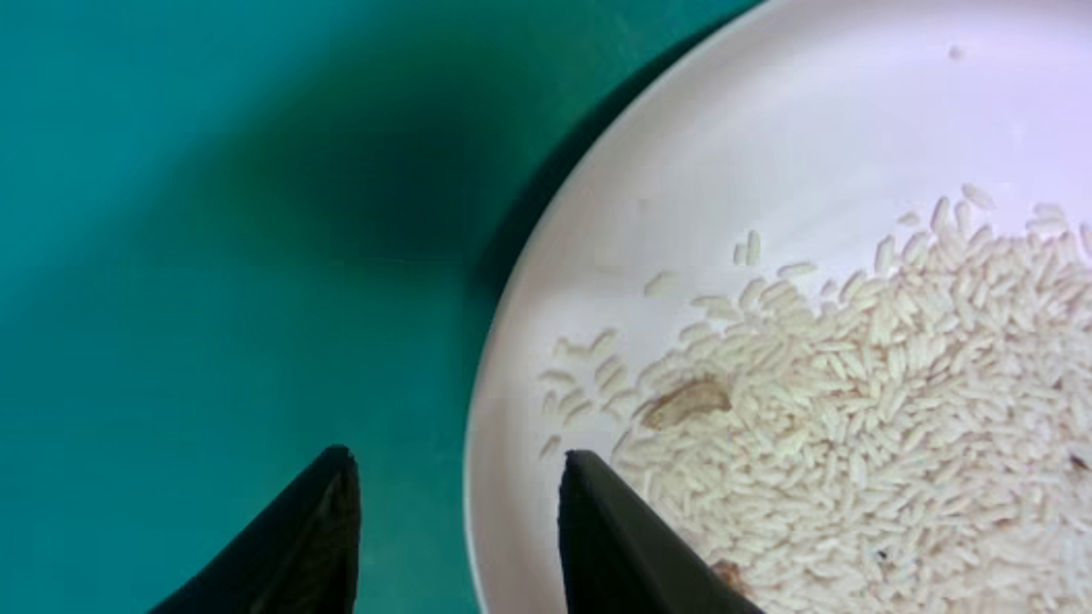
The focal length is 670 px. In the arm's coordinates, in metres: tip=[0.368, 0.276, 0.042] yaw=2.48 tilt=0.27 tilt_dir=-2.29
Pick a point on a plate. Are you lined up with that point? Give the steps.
Plate: at (921, 77)
Going straight down, the gripper lands at: (453, 368)
Error right in the image ≈ 0.092 m
Error up in the image ≈ 0.060 m
Image right, in the arm's axes = (cos(yaw), sin(yaw)) = (cos(2.48), sin(2.48)) = (-0.789, 0.614)
Image up, in the arm's axes = (-sin(yaw), cos(yaw)) = (-0.614, -0.789)
Move = error right × image right + error up × image up = 0.092 × (-0.789, 0.614) + 0.060 × (-0.614, -0.789) = (-0.109, 0.009) m
Goal = tip + move = (0.368, 0.276) + (-0.109, 0.009) = (0.259, 0.285) m
Distance to move = √((-0.109)² + 0.009²) = 0.109 m
Lined up (within 0.02 m)? 0.109 ≥ 0.02, so no
